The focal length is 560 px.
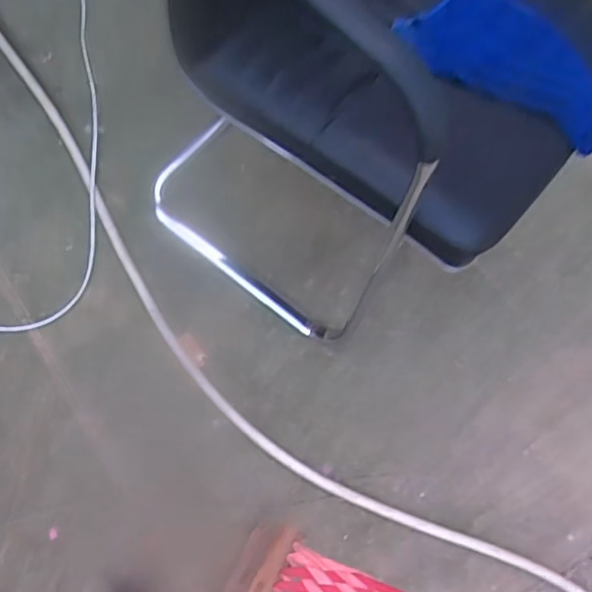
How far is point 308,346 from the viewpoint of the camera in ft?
3.712

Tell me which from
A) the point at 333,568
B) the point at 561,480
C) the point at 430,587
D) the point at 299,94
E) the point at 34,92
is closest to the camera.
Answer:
the point at 333,568

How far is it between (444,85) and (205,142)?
0.527m

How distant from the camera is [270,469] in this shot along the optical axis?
39.67 inches

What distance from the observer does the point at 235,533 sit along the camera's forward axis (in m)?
0.954

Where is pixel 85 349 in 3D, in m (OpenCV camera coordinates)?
(-0.417, 0.107, 1.059)

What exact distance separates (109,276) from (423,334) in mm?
645

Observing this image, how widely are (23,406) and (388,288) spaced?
76.1cm

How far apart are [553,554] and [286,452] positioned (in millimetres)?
524

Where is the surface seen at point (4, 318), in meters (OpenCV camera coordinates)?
(-0.584, 0.046, 1.062)

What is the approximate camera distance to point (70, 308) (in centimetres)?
109.4

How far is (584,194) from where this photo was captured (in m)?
1.376

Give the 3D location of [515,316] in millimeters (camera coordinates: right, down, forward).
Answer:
(439, 57, 1227)

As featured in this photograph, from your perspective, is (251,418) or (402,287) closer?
(251,418)

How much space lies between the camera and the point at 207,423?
3.305 feet

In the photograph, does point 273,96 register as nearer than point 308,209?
Yes

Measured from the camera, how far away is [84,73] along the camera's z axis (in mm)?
1335

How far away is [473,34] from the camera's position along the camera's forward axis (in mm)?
919

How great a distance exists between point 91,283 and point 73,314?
0.248 ft

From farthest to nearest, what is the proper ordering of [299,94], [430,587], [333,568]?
[430,587], [299,94], [333,568]

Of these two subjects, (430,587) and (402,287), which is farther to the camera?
(402,287)

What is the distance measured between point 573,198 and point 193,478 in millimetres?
1025

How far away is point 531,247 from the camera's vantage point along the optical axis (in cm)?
131.0
